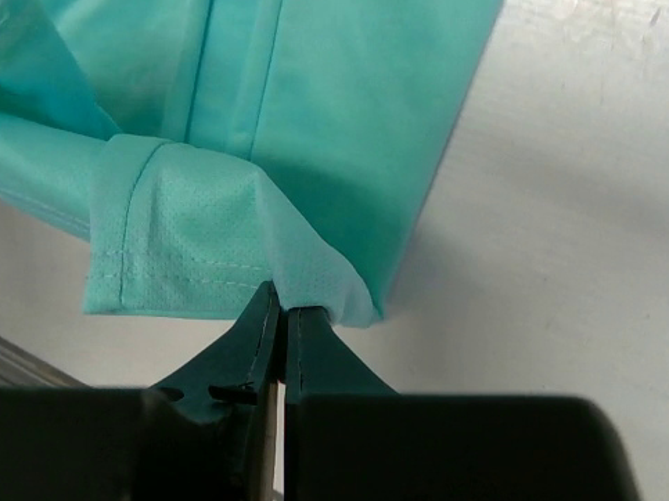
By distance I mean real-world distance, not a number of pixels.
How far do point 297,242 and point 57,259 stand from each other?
233 mm

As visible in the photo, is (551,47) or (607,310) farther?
(607,310)

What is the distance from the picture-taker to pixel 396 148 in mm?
227

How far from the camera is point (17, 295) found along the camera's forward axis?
339mm

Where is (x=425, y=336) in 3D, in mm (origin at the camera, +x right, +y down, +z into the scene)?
(42, 40, 254)

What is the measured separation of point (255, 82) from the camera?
23.5 centimetres

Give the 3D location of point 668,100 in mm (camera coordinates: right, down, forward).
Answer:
(118, -53, 193)

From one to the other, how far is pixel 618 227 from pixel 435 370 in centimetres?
10.1

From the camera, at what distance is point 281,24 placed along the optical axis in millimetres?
224

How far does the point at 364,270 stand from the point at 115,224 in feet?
0.398

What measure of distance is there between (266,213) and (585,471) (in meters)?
0.126

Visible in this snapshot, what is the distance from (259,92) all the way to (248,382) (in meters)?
0.180

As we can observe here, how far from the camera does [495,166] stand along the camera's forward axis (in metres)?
0.220

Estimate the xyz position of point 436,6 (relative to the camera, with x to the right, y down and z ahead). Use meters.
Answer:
(0.039, -0.093, 0.204)

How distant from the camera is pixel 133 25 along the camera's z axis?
9.73 inches

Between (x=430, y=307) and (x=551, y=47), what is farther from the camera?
(x=430, y=307)

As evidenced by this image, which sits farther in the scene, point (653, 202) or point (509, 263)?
point (509, 263)

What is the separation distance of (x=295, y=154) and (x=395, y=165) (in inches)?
1.76

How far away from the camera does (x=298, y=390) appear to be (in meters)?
0.078

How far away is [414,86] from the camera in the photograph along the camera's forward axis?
8.50 inches

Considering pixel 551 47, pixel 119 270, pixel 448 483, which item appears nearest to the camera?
pixel 448 483

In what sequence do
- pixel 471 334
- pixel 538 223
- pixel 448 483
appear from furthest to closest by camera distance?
pixel 471 334 → pixel 538 223 → pixel 448 483

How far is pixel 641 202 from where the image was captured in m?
0.207
